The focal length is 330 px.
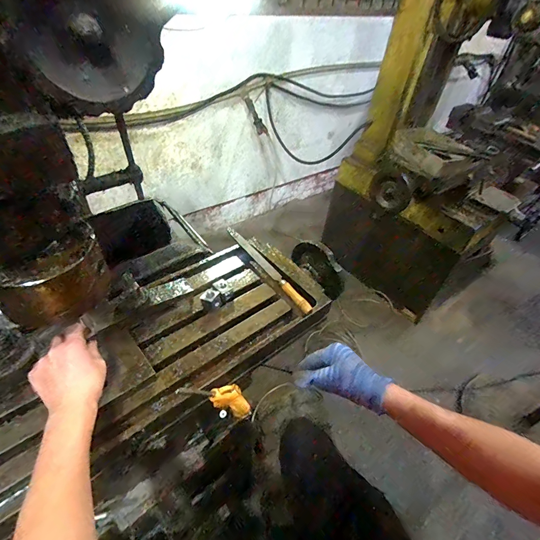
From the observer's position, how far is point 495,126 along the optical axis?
1.287m

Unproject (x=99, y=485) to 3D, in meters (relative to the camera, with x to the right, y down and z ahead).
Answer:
(-0.265, 0.335, 0.509)

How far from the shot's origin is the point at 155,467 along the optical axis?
1.816 ft

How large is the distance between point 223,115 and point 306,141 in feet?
2.226

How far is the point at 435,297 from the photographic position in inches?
72.82

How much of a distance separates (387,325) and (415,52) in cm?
142.8

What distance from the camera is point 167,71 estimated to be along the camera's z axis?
57.42 inches

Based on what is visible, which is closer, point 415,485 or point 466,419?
point 466,419

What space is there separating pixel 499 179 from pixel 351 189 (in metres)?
0.655

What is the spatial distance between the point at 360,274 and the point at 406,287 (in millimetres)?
275

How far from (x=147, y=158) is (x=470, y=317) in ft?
6.301

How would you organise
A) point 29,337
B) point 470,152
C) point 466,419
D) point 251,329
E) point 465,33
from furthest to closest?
point 465,33 > point 470,152 > point 251,329 > point 29,337 > point 466,419

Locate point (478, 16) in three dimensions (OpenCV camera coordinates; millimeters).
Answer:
(749, -912, 1175)

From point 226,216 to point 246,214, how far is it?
6.60 inches

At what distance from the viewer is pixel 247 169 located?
2.031 m

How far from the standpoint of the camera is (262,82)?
1686 millimetres

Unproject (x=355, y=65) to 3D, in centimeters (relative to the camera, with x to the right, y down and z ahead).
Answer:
(52.7, -126.3, 202.1)

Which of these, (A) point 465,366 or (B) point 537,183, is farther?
(A) point 465,366

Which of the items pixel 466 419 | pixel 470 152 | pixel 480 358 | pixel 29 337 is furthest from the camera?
pixel 480 358

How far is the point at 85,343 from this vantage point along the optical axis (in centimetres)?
42.8

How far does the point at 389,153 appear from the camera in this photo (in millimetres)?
1220

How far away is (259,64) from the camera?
1606 millimetres

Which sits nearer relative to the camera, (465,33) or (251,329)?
(251,329)
